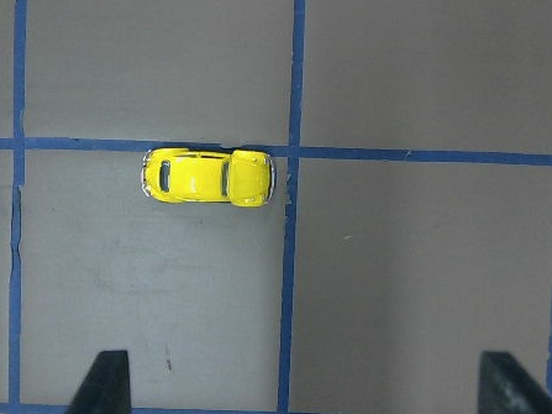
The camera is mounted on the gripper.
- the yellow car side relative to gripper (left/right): Left.
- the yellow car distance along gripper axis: 32cm.
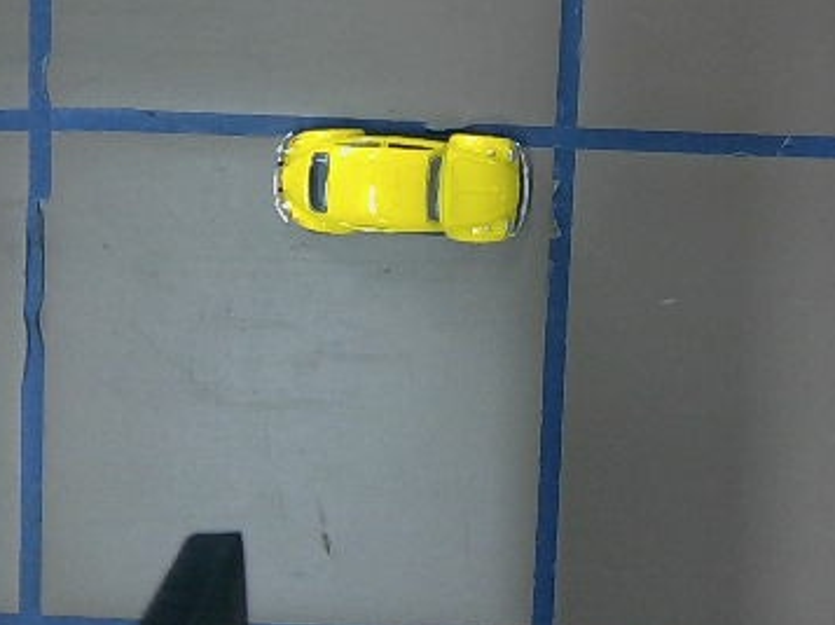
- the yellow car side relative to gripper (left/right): Left.
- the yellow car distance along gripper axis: 30cm.
